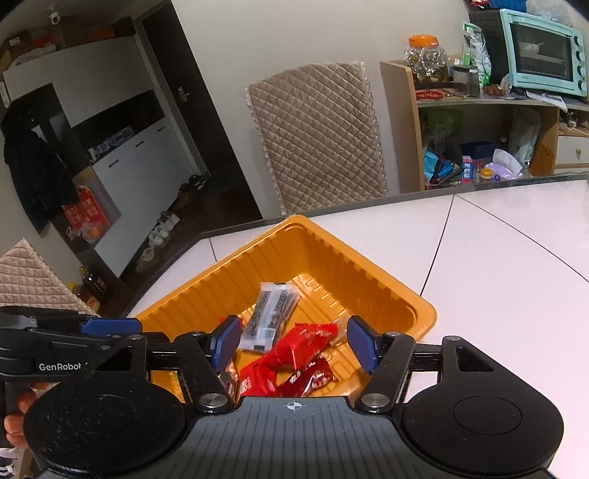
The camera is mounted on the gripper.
Along the camera's viewing axis, the surface at [399, 318] is 21.3 centimeters out.
The distance from the camera to the surface at [134, 251] is 201.8 centimeters.
Along the camera's viewing axis, the surface at [264, 285] is 32.3 centimeters out.
